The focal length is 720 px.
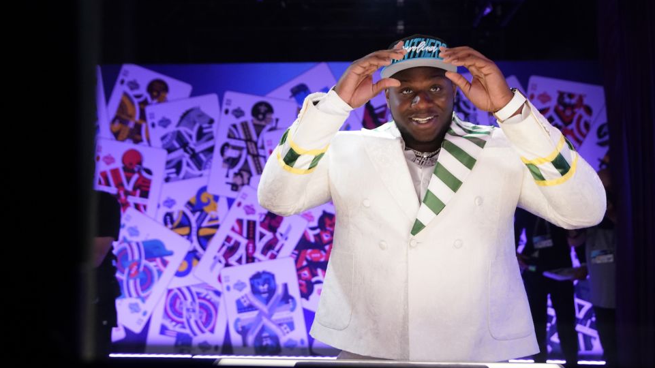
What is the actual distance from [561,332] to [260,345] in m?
2.15

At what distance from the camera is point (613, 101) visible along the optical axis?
156 inches

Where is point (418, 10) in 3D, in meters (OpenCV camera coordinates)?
(0.66, -1.25, 5.16)

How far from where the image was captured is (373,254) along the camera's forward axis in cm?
205

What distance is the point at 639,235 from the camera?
3853 mm

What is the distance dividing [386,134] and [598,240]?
3.14 meters

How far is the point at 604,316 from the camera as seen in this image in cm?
479

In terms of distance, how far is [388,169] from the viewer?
2.08 m

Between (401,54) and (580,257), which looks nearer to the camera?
(401,54)

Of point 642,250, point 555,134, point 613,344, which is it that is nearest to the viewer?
point 555,134

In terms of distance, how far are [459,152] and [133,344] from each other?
13.3ft

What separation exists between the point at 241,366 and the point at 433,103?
3.97 feet

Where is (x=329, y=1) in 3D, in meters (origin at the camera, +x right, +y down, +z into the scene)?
(0.01, -1.32, 5.18)

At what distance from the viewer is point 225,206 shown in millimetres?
5371

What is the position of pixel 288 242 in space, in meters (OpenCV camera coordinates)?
(-0.29, 0.43, 5.33)

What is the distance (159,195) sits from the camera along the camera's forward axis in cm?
543

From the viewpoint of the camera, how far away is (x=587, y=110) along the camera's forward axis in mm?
5089

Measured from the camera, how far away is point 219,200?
538 centimetres

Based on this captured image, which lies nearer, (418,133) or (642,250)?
(418,133)

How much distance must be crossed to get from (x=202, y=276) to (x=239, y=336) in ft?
1.71

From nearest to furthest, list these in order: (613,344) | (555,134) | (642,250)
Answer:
(555,134), (642,250), (613,344)

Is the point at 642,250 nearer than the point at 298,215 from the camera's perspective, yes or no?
Yes

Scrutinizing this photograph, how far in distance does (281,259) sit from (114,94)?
177cm
